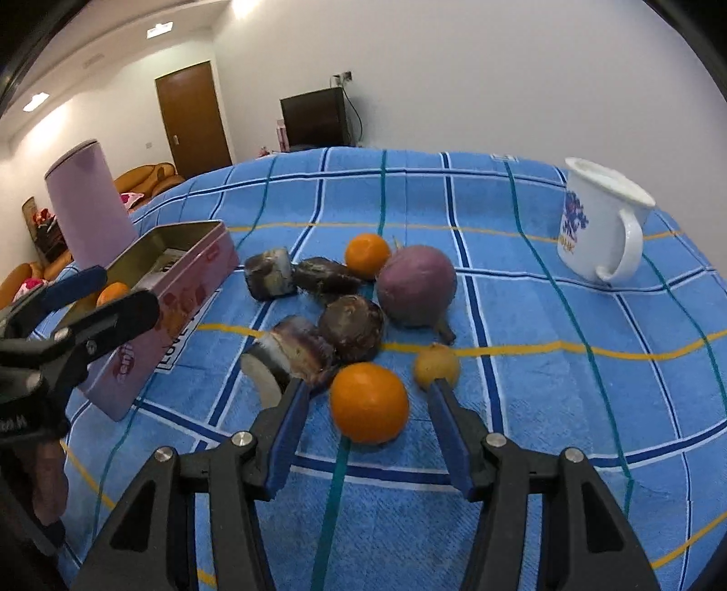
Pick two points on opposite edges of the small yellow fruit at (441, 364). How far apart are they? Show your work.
Actual span ~ 2.5 cm
Opposite edges: (413, 369), (460, 362)
Apparent span = sqrt((460 - 413)**2 + (369 - 362)**2) = 48 px
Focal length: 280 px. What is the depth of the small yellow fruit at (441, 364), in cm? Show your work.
Depth = focal length * actual span / apparent span = 280 * 2.5 / 48 = 14.6 cm
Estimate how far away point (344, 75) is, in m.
1.279
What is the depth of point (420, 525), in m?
0.095
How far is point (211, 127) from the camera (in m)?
3.001
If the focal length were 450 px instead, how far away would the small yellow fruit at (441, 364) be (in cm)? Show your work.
Depth = focal length * actual span / apparent span = 450 * 2.5 / 48 = 23.4 cm
